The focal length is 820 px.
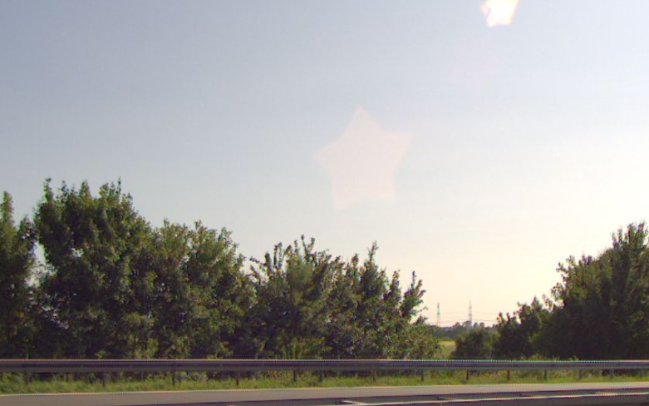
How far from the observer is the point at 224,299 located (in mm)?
27528

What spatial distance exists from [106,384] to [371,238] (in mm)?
15077

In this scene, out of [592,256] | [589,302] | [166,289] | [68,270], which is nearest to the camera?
[68,270]

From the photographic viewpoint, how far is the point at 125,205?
2515 centimetres

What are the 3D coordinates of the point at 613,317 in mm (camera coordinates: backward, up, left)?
(-38318, -5066, -13139)

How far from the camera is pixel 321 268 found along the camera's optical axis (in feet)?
96.4

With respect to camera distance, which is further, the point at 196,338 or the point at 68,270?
the point at 196,338

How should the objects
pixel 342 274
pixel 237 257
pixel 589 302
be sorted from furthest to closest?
pixel 589 302, pixel 342 274, pixel 237 257

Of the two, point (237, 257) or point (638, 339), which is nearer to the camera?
point (237, 257)

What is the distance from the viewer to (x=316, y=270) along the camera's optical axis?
2942cm

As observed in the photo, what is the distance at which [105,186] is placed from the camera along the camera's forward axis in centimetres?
2579

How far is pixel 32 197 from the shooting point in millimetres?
24310

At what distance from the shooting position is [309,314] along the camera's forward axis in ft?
95.4

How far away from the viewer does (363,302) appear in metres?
31.4

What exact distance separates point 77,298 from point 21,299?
322 cm

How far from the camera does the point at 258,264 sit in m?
31.0

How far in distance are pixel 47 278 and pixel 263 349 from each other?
7242 millimetres

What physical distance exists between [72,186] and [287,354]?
27.1 feet

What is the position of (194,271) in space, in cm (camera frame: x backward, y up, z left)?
(-2708, -218, 440)

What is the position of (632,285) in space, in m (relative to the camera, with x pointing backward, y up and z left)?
(-39.65, -3.81, -14.38)

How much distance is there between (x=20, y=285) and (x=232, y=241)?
7.38m

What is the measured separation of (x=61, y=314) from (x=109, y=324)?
15.1 feet

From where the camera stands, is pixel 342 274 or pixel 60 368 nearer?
pixel 60 368
